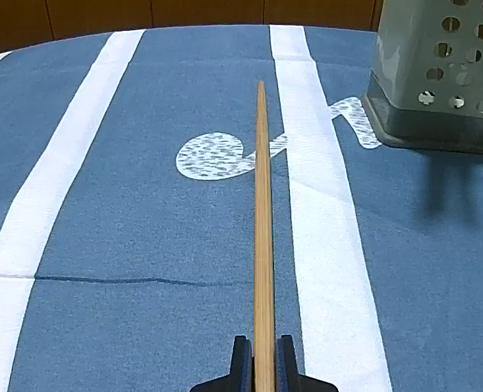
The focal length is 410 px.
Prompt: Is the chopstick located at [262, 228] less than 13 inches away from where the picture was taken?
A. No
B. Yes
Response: B

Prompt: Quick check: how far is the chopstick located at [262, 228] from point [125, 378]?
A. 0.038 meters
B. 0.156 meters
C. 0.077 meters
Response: C

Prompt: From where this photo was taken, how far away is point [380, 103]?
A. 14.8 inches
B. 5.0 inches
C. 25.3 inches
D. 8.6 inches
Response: D

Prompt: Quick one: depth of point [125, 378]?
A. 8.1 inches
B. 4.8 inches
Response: B

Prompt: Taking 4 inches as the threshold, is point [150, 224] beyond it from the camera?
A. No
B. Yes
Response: B

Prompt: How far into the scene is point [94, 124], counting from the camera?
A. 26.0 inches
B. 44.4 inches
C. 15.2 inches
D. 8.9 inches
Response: D

